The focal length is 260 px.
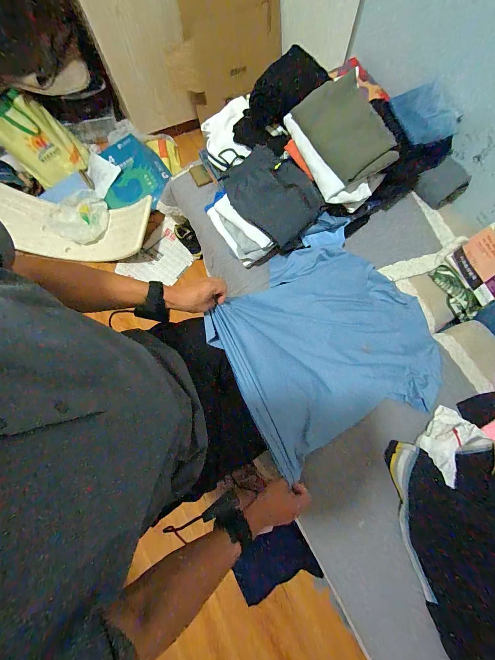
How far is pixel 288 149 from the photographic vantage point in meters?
0.67

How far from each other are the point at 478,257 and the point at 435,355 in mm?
312

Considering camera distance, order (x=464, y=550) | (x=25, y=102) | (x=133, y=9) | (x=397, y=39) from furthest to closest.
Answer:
(x=25, y=102) > (x=133, y=9) > (x=397, y=39) > (x=464, y=550)

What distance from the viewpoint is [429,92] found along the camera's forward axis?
2.202ft

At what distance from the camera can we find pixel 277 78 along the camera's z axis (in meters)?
0.69

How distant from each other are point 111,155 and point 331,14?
107.7 cm

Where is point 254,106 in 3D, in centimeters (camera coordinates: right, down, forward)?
(1.8, -60.6, 71.6)

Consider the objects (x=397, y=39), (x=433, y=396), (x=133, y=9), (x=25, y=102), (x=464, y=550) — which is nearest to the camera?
(x=464, y=550)

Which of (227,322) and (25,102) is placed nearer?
(227,322)

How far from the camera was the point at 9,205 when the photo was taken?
3.917 ft

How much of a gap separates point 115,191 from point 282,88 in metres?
0.97

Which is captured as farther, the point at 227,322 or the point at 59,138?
the point at 59,138

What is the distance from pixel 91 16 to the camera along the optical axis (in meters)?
0.97

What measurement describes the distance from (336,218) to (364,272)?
0.16 metres

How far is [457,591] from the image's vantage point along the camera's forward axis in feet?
1.40

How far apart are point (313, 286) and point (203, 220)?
0.49m

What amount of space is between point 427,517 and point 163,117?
5.840 ft

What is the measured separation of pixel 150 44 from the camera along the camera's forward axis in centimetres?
105.7

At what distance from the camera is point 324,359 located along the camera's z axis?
66.0cm

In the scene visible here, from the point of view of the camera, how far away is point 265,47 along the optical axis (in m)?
1.07

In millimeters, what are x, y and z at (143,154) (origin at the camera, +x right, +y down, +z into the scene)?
(-499, -840, 1262)

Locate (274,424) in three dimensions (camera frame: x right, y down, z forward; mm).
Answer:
(59, 203, 567)

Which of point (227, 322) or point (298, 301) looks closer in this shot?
point (227, 322)
